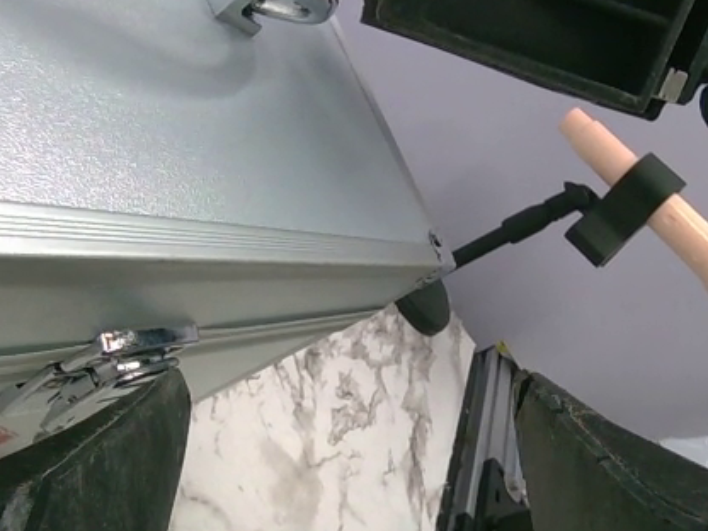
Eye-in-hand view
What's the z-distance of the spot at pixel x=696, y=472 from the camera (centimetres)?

About 8.6 centimetres

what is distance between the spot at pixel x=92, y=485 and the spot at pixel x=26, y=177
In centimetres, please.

About 4.6 centimetres

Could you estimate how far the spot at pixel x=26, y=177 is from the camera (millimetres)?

About 97 millimetres

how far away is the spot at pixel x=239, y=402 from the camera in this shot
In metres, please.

About 0.362 metres

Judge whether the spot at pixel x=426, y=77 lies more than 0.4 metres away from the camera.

Yep

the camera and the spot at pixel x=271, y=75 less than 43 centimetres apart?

Yep

